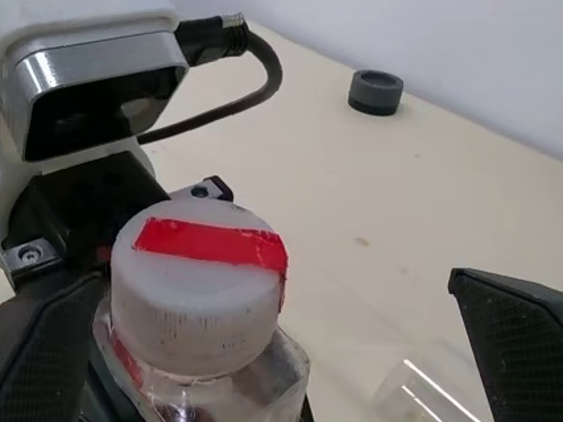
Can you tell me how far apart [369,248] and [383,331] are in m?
0.090

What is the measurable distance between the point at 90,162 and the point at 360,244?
0.899 ft

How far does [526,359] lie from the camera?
0.082 metres

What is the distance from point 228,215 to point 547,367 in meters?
0.070

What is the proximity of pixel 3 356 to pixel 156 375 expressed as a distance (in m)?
0.056

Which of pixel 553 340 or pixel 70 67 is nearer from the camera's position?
pixel 553 340

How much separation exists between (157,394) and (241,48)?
105 mm

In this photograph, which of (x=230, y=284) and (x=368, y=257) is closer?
(x=230, y=284)

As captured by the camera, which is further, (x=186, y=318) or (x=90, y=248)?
(x=90, y=248)

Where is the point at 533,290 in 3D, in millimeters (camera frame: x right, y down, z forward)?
(40, 13, 87)

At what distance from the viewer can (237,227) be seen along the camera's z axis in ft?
0.380

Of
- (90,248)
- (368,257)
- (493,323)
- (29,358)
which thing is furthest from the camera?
(368,257)

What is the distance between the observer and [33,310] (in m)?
0.072

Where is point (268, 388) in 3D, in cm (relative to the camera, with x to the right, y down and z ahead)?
(-0.3, 4.3, 12.3)

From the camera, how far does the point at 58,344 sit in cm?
7.5

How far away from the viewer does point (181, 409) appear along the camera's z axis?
11.8 centimetres

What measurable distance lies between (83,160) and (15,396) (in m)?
0.113

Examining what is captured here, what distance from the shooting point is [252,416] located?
0.401 feet

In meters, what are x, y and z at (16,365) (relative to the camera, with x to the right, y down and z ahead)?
(-0.033, 0.020, 0.061)

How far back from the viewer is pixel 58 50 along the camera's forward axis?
0.111 meters

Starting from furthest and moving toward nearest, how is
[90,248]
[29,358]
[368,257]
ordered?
[368,257] > [90,248] > [29,358]

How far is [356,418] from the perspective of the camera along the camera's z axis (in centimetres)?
27.0

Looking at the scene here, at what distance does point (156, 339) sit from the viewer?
0.340 feet
